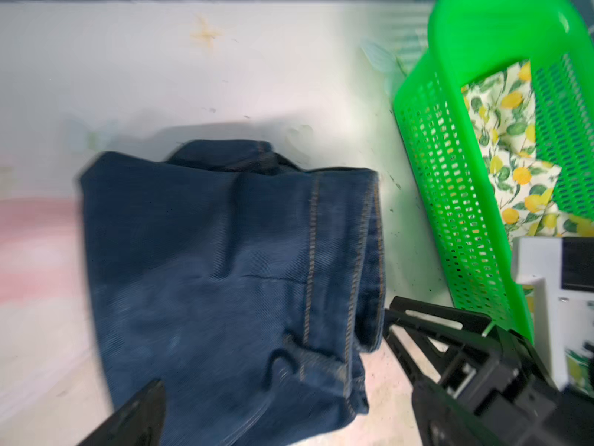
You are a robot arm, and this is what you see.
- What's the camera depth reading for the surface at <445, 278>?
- 32.9 centimeters
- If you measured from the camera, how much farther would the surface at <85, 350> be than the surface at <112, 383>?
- 2.6 centimeters
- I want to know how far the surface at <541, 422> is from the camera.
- 13.8 centimeters
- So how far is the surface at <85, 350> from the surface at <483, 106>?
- 49.9 centimeters
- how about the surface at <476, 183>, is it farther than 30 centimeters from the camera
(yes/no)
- no
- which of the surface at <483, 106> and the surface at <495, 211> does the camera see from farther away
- the surface at <483, 106>
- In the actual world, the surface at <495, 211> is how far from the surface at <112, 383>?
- 31.8 centimeters
